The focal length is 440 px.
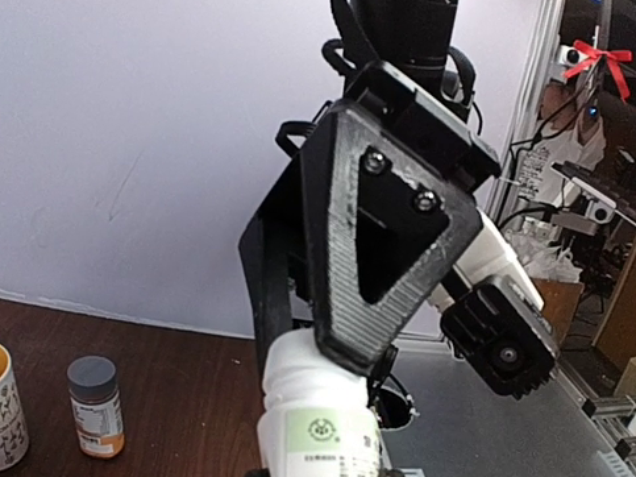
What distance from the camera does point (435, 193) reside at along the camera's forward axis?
140mm

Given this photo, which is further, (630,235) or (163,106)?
(630,235)

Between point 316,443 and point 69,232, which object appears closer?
point 316,443

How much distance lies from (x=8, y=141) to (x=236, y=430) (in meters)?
0.589

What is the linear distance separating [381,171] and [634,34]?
4.659 metres

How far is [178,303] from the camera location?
73.7 centimetres

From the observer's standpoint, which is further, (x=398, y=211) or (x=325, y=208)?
(x=398, y=211)

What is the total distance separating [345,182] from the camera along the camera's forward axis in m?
0.123

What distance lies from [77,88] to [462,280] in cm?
65.8

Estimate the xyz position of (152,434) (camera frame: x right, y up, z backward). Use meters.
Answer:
(-0.198, -0.230, -0.465)

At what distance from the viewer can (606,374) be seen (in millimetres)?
2312

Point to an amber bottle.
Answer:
(98, 409)

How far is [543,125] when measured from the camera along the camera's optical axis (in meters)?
0.677

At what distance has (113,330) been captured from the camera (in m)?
0.640

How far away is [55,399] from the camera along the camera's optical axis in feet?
1.532

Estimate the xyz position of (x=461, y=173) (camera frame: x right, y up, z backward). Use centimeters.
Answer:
(5.4, 2.5, -15.9)

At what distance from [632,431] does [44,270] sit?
1.102m

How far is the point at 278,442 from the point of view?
3.34 inches
